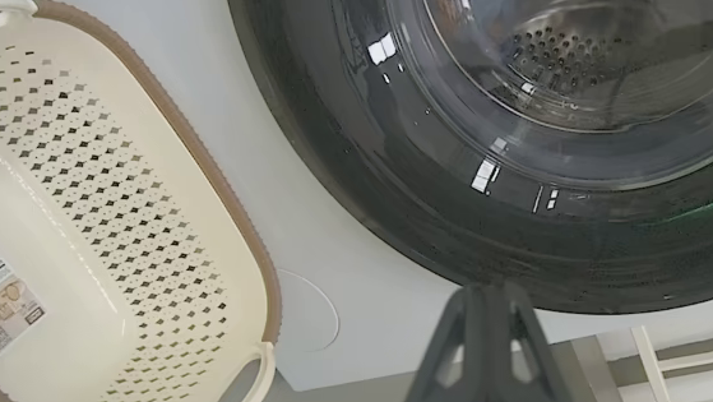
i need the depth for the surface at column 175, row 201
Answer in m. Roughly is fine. 0.52 metres
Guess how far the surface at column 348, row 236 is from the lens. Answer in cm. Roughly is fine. 53 centimetres
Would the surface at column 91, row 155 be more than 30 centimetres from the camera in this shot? Yep
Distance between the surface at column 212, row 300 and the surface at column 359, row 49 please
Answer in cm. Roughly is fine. 24 centimetres
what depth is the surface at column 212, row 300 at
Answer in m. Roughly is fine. 0.53 metres
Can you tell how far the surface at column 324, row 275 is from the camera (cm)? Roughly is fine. 56 centimetres
